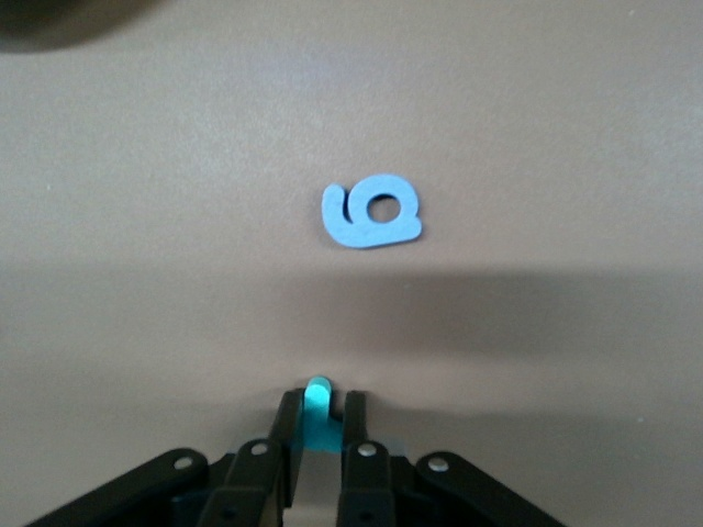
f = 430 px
Q: Distance from the teal letter at (319, 408) to point (260, 315)? Report lengths in centimetres. Leave out the unit.
A: 4.0
Q: Compute the depth of the teal letter at (319, 408) in camera coordinates. Report lengths in centimetres. Leave out the unit.
A: 15.3
Q: Give the depth of point (472, 503) relative to the camera. Report lengths in centimetres. Leave out the unit.
A: 9.5
Q: What is the depth value of point (260, 315)? Report lengths in centimetres. Leave out the unit.
A: 16.0
Q: What's the as-the-crow-flies distance from point (472, 503) to point (670, 187)? Report lengths in centimetres. Leave out the unit.
A: 12.8
Q: How far back from the lens is point (455, 165)? Report lengths in centimetres. Leave out the unit.
A: 15.1
